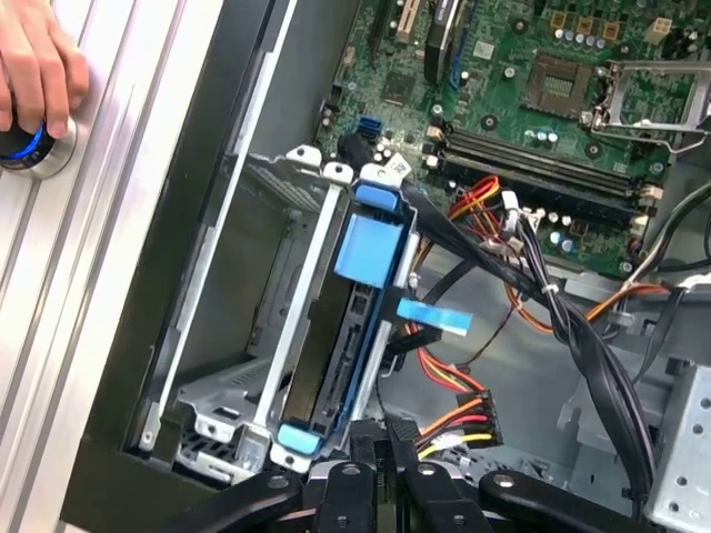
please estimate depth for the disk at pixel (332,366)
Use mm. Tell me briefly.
The disk at pixel (332,366) sits 187 mm from the camera.
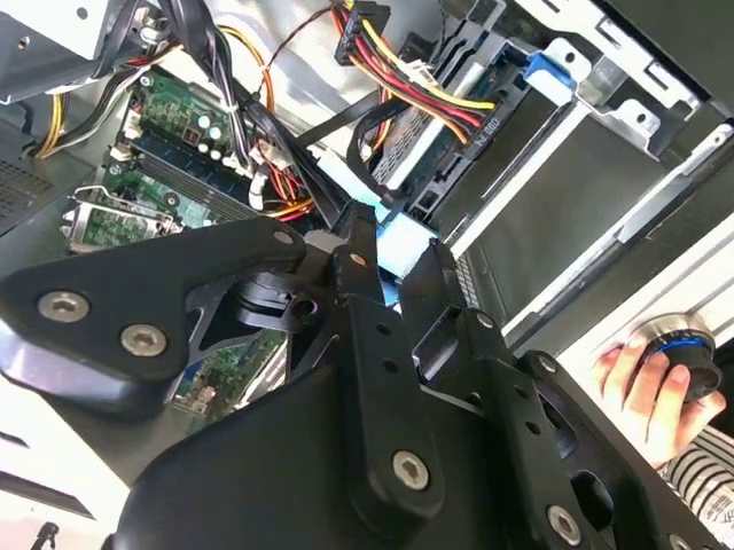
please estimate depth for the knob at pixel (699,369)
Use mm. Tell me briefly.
The knob at pixel (699,369) sits 377 mm from the camera.
